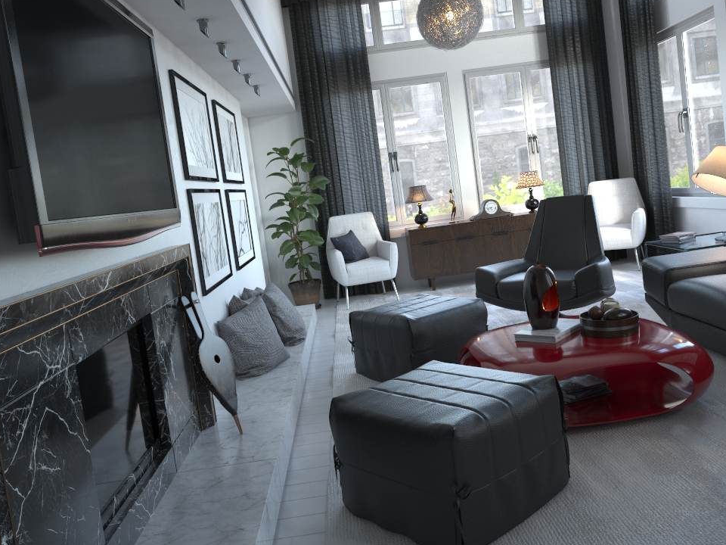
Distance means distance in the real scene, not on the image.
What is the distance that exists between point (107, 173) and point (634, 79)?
576 cm

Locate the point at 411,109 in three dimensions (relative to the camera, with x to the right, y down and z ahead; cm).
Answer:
(48, -163, 664)

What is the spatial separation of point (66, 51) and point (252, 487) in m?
1.40

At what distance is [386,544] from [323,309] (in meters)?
4.20

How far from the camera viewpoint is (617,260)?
6.70m

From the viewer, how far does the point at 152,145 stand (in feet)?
7.43

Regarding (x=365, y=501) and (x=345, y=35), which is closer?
(x=365, y=501)

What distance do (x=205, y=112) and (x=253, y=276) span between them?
59.7 inches

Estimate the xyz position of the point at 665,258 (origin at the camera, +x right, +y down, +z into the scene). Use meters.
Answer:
(1.74, -0.08, 3.83)

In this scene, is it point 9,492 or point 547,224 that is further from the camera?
point 547,224

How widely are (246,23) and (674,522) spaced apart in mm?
2716

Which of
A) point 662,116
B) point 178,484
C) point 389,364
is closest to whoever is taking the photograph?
point 178,484

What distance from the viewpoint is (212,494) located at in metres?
2.17

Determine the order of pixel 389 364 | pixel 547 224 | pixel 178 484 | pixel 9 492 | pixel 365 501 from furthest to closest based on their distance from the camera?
pixel 547 224
pixel 389 364
pixel 178 484
pixel 365 501
pixel 9 492

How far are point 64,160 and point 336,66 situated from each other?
5.20 meters

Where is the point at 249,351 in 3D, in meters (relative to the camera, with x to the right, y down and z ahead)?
(-0.59, 0.41, 3.53)

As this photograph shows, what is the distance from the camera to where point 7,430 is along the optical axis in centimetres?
132

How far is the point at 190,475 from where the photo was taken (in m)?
2.35

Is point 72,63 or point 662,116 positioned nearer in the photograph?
point 72,63

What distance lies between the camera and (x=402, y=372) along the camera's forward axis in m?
3.47

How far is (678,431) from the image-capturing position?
8.16 ft

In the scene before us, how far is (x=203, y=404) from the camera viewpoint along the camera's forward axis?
280 centimetres

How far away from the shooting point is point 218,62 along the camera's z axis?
3.87 m
